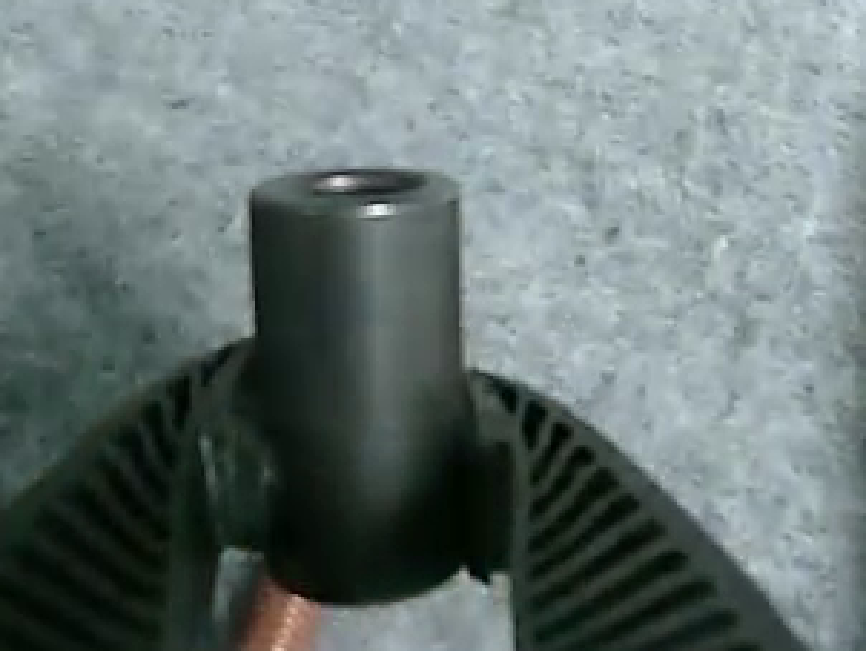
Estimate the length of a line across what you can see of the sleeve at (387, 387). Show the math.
Actual size ≈ 2.0 cm
Edge pixels: (248, 387), (468, 387)
Size in pixels = 468 - 248 = 220 px
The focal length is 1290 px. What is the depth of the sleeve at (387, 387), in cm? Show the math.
Depth = focal length × actual size / size in pixels = 1290 × 2.0 / 220 = 11.7 cm
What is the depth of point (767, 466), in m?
0.206
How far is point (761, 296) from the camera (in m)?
0.227
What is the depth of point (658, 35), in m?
0.263
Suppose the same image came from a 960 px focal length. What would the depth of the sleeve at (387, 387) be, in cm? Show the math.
Depth = focal length × actual size / size in pixels = 960 × 2.0 / 220 = 8.7 cm
